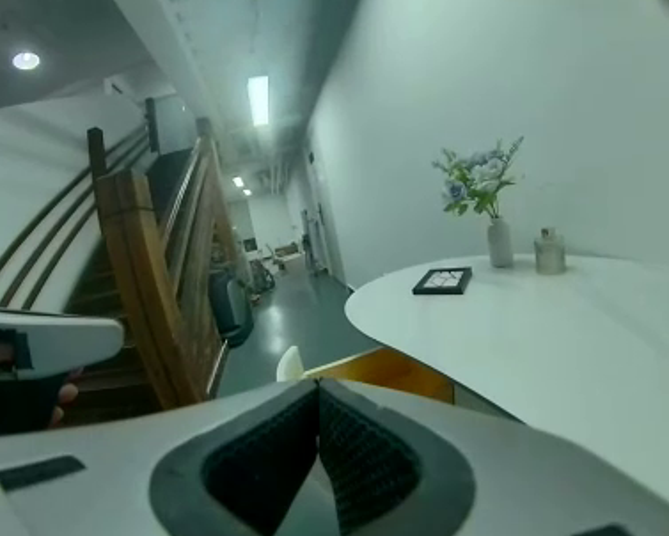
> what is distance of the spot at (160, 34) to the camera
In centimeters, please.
Approximately 116.9 cm.
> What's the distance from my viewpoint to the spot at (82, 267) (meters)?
Approximately 2.005 m.
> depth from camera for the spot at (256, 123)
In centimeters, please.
Approximately 286.6 cm.
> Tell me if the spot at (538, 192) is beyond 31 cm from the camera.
Yes.
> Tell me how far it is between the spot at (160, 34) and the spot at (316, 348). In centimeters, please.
Approximately 246.0 cm.
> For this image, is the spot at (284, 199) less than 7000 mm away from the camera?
Yes.
